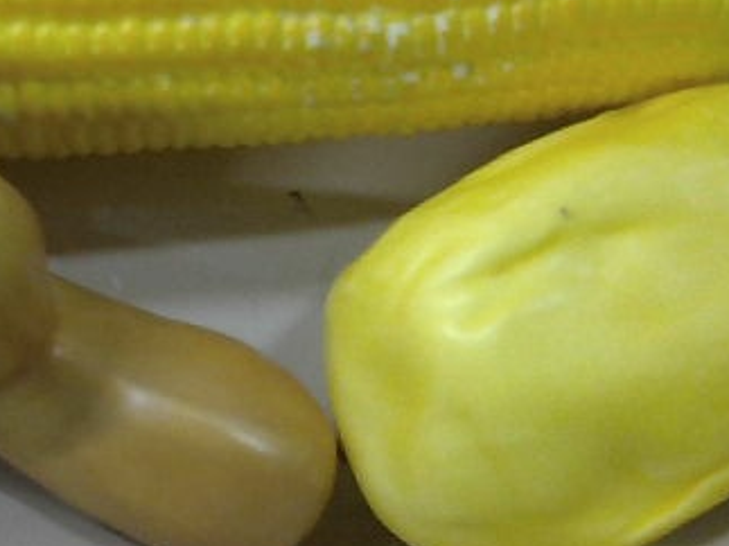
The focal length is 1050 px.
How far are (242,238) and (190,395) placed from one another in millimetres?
51

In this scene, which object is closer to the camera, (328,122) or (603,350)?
(603,350)

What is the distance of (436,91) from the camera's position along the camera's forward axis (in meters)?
0.166

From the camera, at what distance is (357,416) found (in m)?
0.159

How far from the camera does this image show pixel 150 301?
0.191 meters

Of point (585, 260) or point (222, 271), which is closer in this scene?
point (585, 260)

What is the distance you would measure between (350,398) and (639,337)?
0.141ft

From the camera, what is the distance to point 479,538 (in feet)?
0.494

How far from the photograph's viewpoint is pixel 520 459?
14.6cm

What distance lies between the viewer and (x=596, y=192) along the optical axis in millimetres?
154

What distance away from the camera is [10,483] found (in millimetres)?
156

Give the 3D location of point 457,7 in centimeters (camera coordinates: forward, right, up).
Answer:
(16.0, 1.4, 4.0)

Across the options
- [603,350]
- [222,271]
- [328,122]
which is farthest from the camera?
[222,271]

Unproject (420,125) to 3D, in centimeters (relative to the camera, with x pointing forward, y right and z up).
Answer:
(17.3, 0.9, 2.4)

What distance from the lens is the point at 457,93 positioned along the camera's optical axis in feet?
0.551

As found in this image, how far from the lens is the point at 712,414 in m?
0.149

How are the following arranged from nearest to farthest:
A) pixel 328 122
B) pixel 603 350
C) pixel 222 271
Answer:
pixel 603 350 → pixel 328 122 → pixel 222 271

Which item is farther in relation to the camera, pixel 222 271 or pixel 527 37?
pixel 222 271

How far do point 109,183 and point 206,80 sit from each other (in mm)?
46

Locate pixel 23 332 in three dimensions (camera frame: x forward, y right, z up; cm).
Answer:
(13.8, -4.6, -0.8)

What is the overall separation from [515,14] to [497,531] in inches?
3.03

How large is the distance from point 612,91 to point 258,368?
74mm
